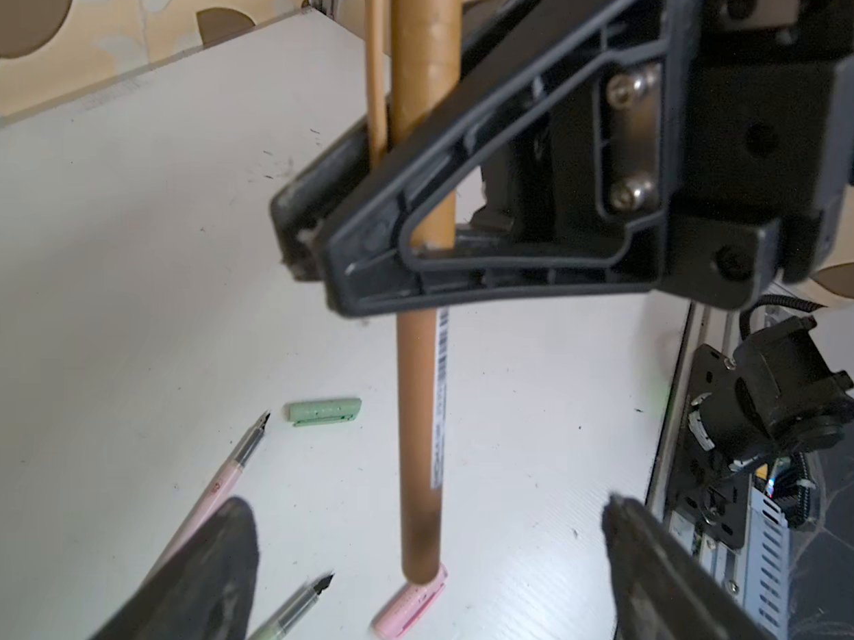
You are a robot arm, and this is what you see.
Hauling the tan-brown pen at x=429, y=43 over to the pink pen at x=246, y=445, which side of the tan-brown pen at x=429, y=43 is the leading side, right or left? left
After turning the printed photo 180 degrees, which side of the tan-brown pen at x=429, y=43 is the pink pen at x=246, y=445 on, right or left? right
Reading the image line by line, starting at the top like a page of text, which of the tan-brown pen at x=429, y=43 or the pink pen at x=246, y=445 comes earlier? the tan-brown pen
